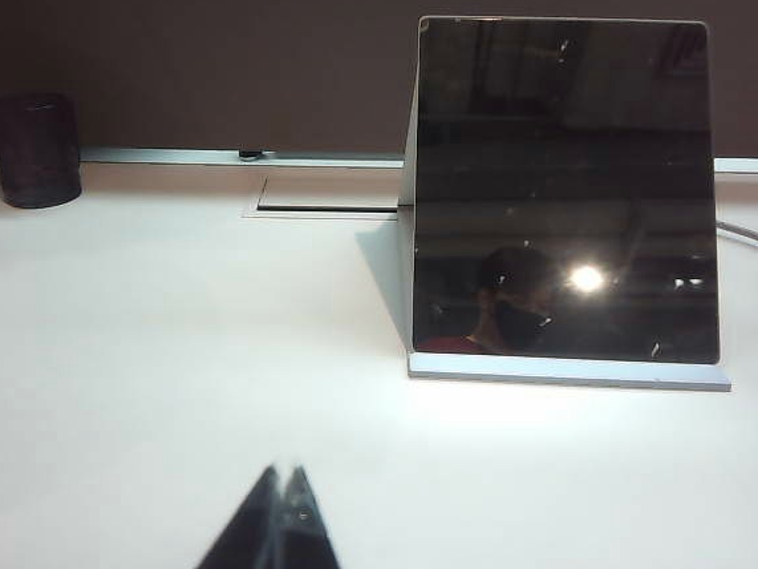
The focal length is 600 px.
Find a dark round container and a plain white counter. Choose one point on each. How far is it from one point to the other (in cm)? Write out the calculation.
Dark round container: at (32, 150), depth ≈ 58.3 cm
Plain white counter: at (109, 371), depth ≈ 37.6 cm
Offset across the image ≈ 23.1 cm
Depth offset = 58.3 - 37.6 = 20.7 cm
Distance = sqrt(offset across the image^2 + depth offset^2) = sqrt(23.1^2 + 20.7^2) = 31.0 cm
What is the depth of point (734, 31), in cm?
64.4
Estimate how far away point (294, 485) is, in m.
0.298
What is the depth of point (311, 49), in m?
0.659
